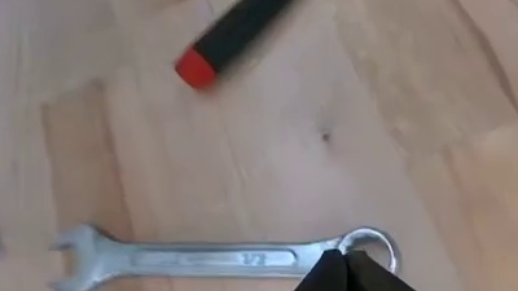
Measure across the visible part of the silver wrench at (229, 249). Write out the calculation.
Actual span ≈ 11.7 cm
Edges: (76, 260), (390, 238)
Span in the image = √((390 - 76)² + (260 - 238)²) = 315 px
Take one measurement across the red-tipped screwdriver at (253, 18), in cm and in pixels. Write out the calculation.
Actual span ≈ 1.4 cm
Edges: (237, 3), (264, 29)
Span in the image = √((264 - 237)² + (29 - 3)²) = 37 px
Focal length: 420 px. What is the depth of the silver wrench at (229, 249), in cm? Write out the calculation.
Depth = focal length · actual span / span in the image = 420 · 11.7 / 315 = 15.6 cm
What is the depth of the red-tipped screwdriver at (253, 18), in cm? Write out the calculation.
Depth = focal length · actual span / span in the image = 420 · 1.4 / 37 = 15.9 cm
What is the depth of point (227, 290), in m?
0.145
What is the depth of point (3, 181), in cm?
17.6
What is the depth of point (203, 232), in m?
0.153
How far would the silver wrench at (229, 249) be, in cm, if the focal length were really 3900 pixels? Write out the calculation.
Depth = focal length · actual span / span in the image = 3900 · 11.7 / 315 = 144.9 cm
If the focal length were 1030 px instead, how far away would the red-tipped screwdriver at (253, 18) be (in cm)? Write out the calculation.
Depth = focal length · actual span / span in the image = 1030 · 1.4 / 37 = 39.0 cm
